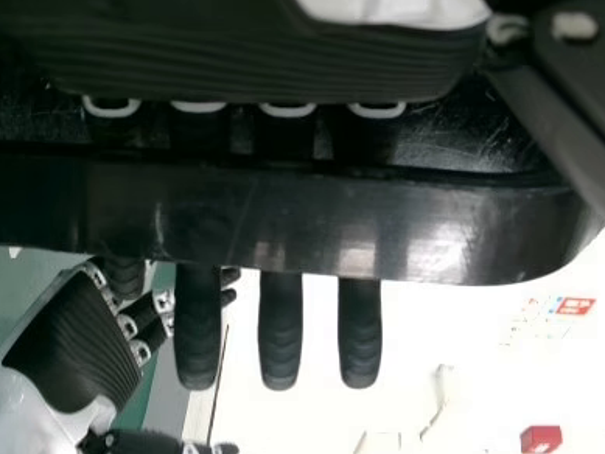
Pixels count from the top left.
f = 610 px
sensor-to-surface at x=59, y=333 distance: 0.243 m
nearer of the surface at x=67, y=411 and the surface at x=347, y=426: The surface at x=67, y=411
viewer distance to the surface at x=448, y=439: 0.834 m
